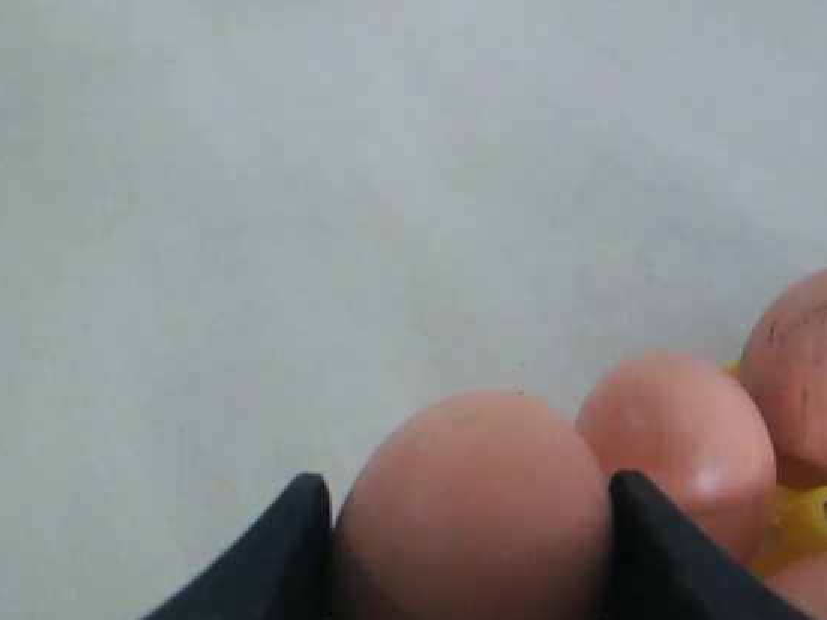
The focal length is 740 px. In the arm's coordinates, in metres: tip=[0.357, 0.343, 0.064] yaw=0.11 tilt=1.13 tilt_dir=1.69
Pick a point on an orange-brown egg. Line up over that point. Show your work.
Orange-brown egg: pixel (466, 601)
Going straight down, the gripper lands at: (469, 526)
Error right in the picture ~ -0.001 m
Error up in the picture ~ -0.023 m
Picture right, in the arm's axes = (cos(yaw), sin(yaw)) = (cos(0.11), sin(0.11)) = (0.994, 0.110)
Picture up, in the arm's axes = (-sin(yaw), cos(yaw)) = (-0.110, 0.994)
Move = error right * picture right + error up * picture up = -0.001 * (0.994, 0.110) + (-0.023) * (-0.110, 0.994) = (0.002, -0.023) m
New position = tip + move = (0.357, 0.343) + (0.002, -0.023) = (0.359, 0.320) m
Distance to move = sqrt(0.002**2 + (-0.023)**2) = 0.023 m
Lined up before the move (within 0.02 m)? 0.023 >= 0.02, so no
